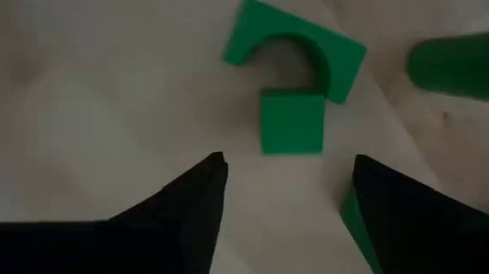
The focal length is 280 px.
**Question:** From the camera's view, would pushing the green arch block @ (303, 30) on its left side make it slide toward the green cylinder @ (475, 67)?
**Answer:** Yes.

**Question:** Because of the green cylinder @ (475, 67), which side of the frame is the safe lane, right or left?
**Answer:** Left.

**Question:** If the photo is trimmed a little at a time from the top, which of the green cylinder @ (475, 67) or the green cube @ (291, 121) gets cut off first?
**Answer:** The green cylinder.

